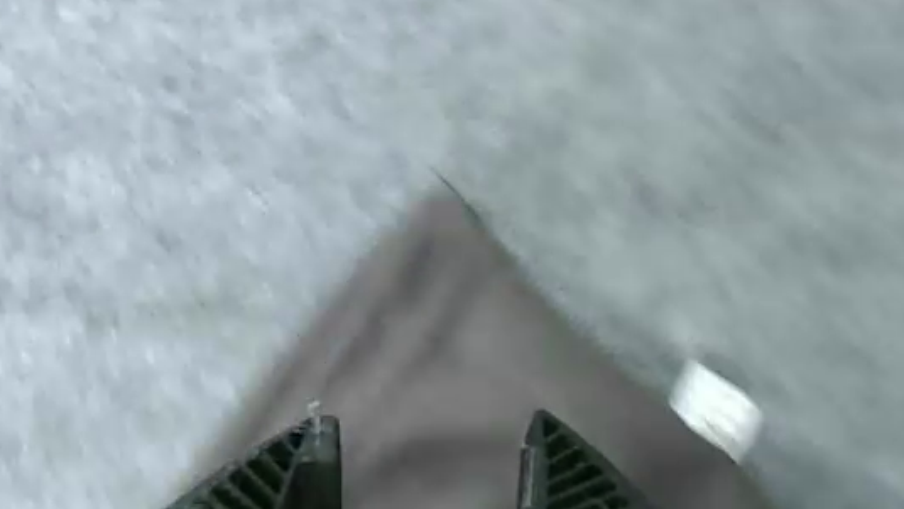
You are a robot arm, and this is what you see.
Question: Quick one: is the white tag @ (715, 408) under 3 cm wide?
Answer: yes

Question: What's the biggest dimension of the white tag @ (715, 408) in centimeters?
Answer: 2.3 cm

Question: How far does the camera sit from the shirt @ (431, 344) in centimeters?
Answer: 16.9 cm

